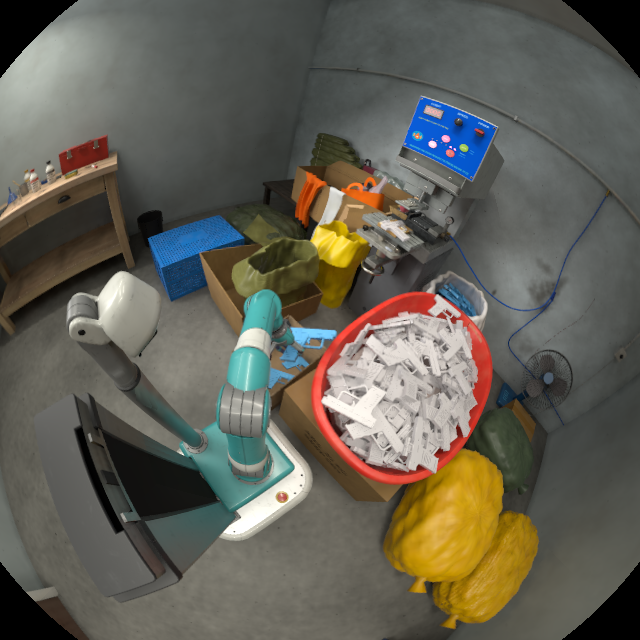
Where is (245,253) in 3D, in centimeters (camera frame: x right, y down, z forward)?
(-49.0, -43.7, 149.8)

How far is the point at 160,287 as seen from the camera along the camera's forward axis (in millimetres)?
1481

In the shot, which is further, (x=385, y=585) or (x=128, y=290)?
(x=385, y=585)

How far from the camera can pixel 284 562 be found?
671 millimetres

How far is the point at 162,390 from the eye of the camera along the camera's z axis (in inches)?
41.66

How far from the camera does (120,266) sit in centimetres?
151.0

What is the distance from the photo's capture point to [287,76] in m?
1.544

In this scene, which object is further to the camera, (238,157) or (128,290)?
(238,157)

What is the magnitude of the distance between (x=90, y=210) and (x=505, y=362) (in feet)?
12.568

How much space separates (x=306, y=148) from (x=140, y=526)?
2.961m

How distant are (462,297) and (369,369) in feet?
3.083

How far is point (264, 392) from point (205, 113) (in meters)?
2.431

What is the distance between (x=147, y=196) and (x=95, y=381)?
67.09 inches

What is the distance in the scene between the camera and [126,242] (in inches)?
53.63

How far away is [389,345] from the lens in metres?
0.881

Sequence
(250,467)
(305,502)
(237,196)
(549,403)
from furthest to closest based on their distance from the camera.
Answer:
(237,196) > (549,403) > (305,502) > (250,467)

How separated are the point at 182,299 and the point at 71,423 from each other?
1.495m

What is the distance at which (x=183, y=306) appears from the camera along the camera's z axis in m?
1.430

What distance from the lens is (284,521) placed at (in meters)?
0.810

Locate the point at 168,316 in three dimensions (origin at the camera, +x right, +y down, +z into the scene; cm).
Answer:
(-97.9, -2.3, 135.2)

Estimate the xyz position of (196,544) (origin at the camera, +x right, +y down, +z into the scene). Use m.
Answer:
(-0.182, 0.332, 0.212)

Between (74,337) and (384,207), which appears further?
(384,207)

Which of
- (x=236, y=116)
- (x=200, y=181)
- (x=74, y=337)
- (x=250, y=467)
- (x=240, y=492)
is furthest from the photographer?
(x=200, y=181)
